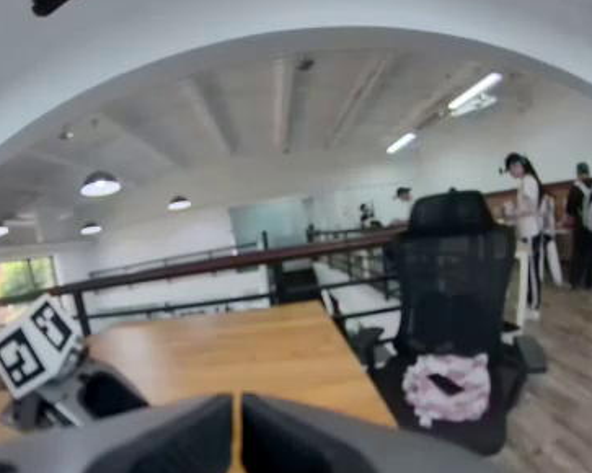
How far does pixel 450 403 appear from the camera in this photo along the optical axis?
2.178ft

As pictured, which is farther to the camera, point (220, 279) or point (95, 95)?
point (220, 279)

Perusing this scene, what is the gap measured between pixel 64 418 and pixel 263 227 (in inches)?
253.66

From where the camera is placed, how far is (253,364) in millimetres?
540

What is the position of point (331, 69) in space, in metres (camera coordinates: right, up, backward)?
(0.669, 2.685, -3.754)

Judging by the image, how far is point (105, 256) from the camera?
5.356 m

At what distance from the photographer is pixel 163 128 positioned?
435.3cm

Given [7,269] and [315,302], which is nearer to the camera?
[315,302]

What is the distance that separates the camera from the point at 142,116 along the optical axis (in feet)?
12.286

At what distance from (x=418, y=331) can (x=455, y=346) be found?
0.563 feet

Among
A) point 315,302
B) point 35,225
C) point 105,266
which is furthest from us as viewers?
point 105,266

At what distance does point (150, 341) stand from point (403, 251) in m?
1.108

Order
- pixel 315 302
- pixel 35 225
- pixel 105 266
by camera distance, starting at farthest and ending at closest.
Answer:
pixel 105 266 > pixel 35 225 > pixel 315 302

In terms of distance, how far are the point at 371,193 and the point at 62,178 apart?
749.2cm

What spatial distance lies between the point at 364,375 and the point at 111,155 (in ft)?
19.551

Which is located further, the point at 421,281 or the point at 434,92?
the point at 434,92

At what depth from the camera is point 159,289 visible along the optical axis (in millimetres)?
5466

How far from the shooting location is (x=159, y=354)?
601 millimetres

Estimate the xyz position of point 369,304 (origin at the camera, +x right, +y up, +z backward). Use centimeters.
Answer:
(107.6, -94.0, -348.0)

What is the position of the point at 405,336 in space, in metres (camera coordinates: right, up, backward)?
(0.507, -0.430, -1.043)

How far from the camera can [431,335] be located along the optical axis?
991 millimetres

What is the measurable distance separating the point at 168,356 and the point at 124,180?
6.137m

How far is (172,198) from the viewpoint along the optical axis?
19.159ft
